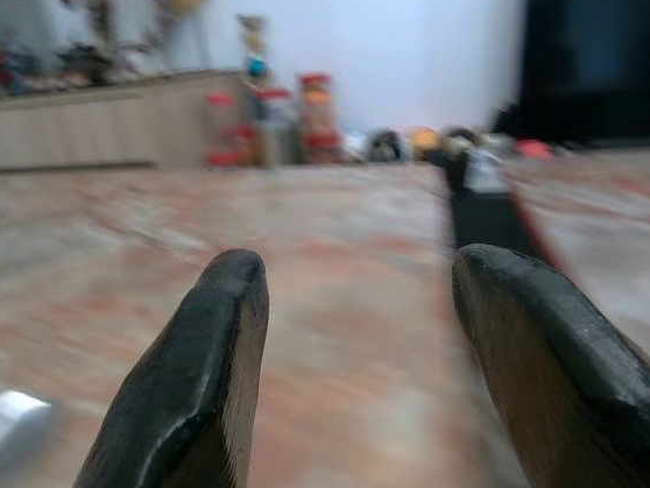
Relative to the camera, pixel x=225, y=294 sits at a depth of 74 mm.
Pixel x=312, y=435 appears at a camera distance of 272 mm.
The camera's distance to pixel x=628, y=352 comes out to 63 mm.
The range from the camera to pixel x=339, y=308 is 403 mm.
Checking pixel x=340, y=401 against pixel x=7, y=211, the farther from the camera turns out to be pixel x=7, y=211.
A string stretched from pixel x=312, y=435 to pixel x=340, y=401 would measure 32 mm.
The estimated depth of pixel x=331, y=334 from the camera is 367 mm.
Between pixel x=339, y=308 and pixel x=628, y=352, the distance is 344 mm.
